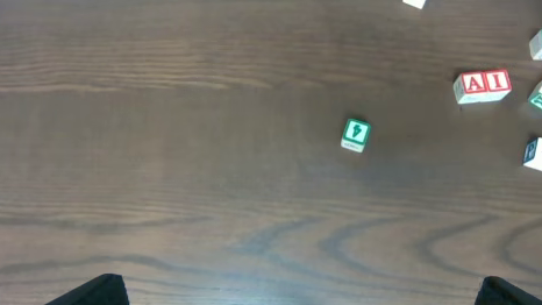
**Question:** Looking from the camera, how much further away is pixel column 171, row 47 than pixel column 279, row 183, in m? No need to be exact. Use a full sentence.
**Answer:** Behind pixel column 279, row 183, at a greater camera distance, sits pixel column 171, row 47, by 0.08 m.

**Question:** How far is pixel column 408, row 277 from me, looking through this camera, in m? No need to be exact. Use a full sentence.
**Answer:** The depth of pixel column 408, row 277 is 0.44 m.

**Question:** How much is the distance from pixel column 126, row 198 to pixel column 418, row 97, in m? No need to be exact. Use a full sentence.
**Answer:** The vector from pixel column 126, row 198 to pixel column 418, row 97 has a length of 0.41 m.

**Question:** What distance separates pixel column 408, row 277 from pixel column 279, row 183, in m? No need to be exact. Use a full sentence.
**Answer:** From pixel column 408, row 277 to pixel column 279, row 183 it is 0.20 m.

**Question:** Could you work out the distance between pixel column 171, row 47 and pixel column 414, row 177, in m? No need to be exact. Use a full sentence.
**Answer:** The distance of pixel column 171, row 47 from pixel column 414, row 177 is about 0.39 m.

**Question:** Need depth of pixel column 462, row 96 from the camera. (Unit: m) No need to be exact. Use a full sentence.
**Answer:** Along the camera's viewing axis, pixel column 462, row 96 is 0.47 m out.

